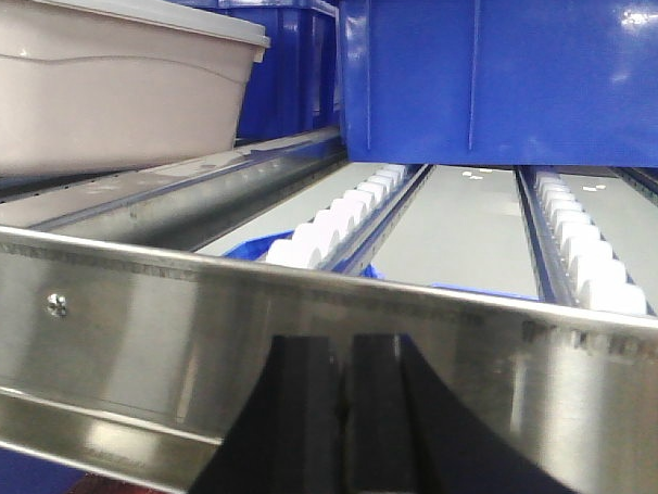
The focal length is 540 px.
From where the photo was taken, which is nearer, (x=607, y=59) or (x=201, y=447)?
(x=201, y=447)

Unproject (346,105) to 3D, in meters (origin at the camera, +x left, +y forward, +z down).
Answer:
(-0.018, 0.536, -0.143)

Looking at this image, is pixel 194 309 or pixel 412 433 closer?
pixel 412 433

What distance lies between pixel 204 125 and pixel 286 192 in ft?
0.442

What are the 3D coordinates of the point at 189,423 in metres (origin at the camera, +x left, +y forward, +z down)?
(0.046, 0.180, 0.058)

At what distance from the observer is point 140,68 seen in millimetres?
447

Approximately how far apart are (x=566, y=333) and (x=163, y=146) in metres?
0.435

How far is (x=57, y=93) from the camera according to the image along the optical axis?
40.3cm

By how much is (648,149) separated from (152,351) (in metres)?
0.466

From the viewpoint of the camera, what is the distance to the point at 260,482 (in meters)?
0.072

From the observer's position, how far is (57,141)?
42.0 cm

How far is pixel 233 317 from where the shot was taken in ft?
0.568

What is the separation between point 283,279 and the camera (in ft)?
0.548

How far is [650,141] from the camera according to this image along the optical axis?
47.1 cm

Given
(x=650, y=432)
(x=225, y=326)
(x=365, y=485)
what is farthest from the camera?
(x=225, y=326)

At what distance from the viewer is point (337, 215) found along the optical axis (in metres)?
0.360

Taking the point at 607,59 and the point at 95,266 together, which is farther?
the point at 607,59

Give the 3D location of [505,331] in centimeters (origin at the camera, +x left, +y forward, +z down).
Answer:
(-5.0, 15.2, 2.4)

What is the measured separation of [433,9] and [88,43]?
0.959ft

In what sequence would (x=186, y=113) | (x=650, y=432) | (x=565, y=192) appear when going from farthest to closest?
(x=186, y=113), (x=565, y=192), (x=650, y=432)

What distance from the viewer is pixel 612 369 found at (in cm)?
14.7

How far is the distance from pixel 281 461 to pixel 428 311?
0.287ft

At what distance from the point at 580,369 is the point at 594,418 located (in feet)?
0.045
